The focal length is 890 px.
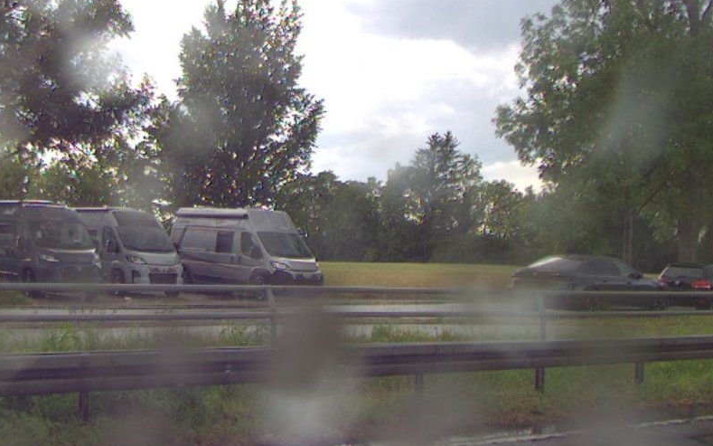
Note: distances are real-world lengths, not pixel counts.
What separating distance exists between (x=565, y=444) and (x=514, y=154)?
31822 mm

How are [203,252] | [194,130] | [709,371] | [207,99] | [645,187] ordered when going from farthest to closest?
1. [645,187]
2. [194,130]
3. [207,99]
4. [203,252]
5. [709,371]

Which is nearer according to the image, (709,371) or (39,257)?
(709,371)

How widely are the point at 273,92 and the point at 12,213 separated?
58.9 ft

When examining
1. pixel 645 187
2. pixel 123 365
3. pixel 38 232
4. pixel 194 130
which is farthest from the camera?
pixel 645 187

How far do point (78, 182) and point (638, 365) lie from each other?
27.6 m

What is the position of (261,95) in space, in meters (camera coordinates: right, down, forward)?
(-4.19, -5.31, 38.73)

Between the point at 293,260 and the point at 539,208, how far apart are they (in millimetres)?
16930

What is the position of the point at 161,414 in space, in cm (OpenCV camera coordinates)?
(-166, 156, 735)

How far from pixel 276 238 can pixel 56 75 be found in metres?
10.2

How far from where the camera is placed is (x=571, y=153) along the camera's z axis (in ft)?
144

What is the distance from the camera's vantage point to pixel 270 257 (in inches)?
1029

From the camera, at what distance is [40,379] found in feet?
22.0

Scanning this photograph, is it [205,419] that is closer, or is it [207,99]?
[205,419]

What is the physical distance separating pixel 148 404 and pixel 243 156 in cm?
3231

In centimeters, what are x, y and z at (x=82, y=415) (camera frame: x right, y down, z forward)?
(-229, 156, 718)

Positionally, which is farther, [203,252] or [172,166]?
[172,166]

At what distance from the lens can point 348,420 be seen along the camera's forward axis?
837 centimetres

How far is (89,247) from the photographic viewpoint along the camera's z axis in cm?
2271

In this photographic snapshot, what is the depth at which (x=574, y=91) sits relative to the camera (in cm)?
3954

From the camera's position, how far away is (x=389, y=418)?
8676 millimetres

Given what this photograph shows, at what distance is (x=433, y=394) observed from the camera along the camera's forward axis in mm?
9611

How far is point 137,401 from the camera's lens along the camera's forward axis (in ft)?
25.3
